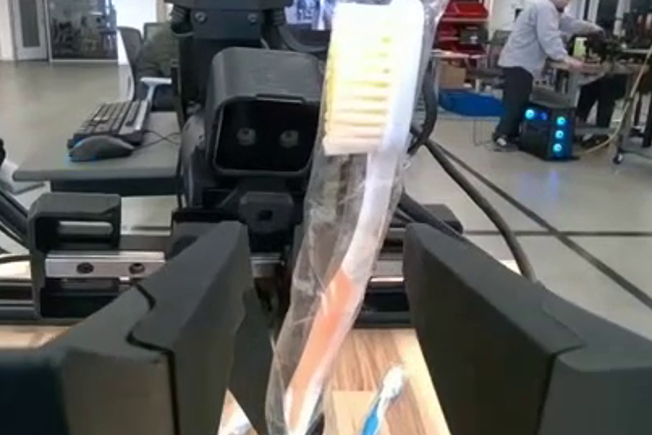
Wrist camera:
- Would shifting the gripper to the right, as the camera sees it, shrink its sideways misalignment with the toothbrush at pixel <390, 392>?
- Yes
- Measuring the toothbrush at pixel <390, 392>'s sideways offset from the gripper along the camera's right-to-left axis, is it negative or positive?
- Negative
